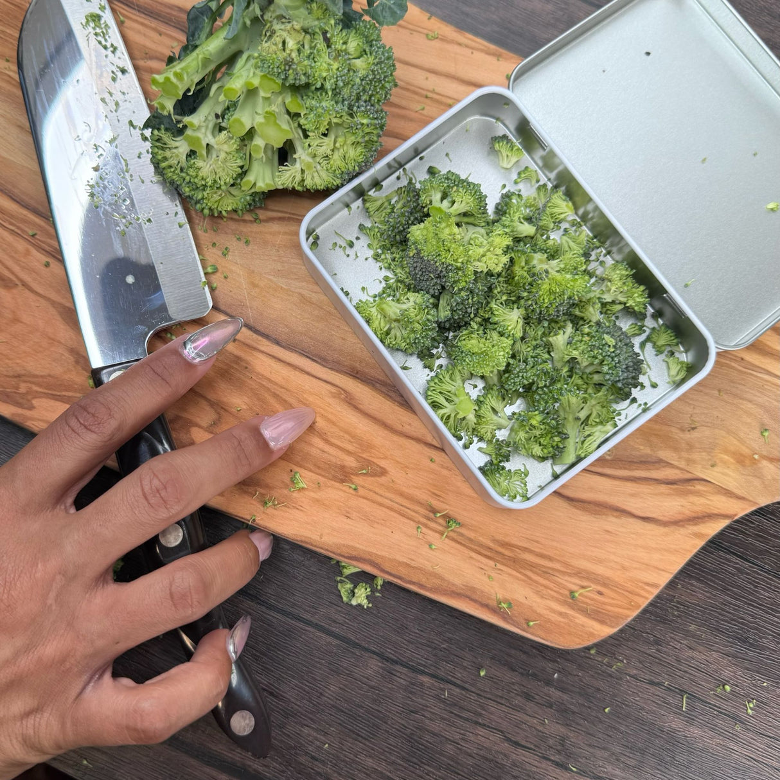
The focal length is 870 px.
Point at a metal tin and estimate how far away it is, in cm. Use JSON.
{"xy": [481, 165], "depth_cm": 30.6}
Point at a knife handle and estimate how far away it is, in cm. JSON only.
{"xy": [176, 545], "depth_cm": 28.4}
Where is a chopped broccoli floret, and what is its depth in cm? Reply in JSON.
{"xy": [401, 320], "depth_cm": 28.6}
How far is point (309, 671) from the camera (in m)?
0.326
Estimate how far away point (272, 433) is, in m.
0.283
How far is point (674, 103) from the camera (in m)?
0.315
